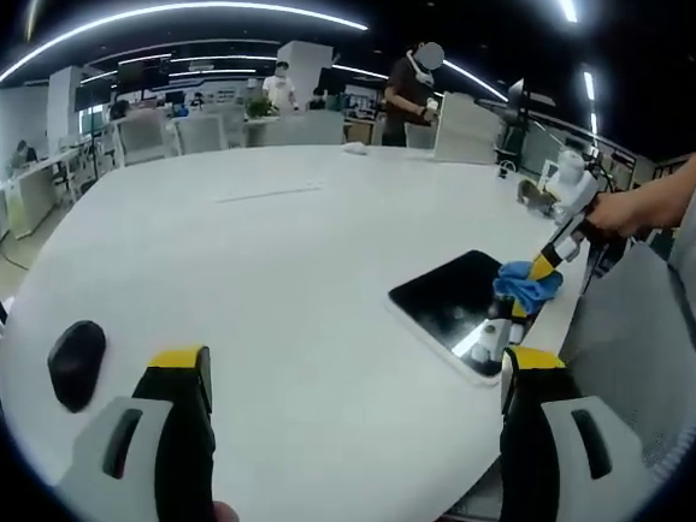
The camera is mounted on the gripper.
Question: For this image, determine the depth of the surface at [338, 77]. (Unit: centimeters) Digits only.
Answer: 342.3

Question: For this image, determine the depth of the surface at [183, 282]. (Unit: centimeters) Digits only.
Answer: 29.1

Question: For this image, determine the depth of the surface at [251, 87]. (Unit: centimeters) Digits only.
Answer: 465.0

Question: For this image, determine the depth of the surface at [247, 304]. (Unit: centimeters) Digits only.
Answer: 27.9

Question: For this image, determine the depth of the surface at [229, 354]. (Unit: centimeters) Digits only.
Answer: 22.0

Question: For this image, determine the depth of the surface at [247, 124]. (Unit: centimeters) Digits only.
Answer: 240.4

